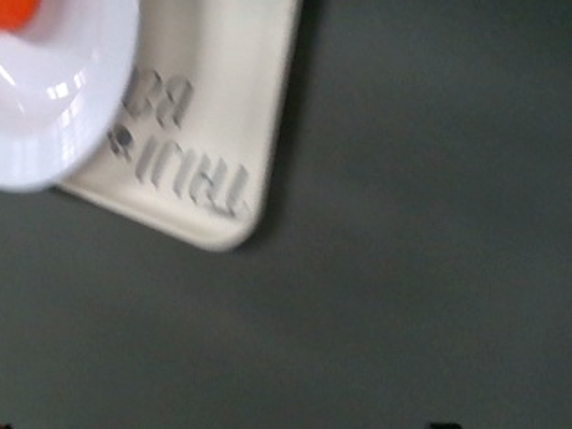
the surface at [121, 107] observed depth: 0.418 m
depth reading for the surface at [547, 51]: 0.300 m
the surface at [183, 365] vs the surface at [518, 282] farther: the surface at [183, 365]
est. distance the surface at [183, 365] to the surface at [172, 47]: 0.192 m
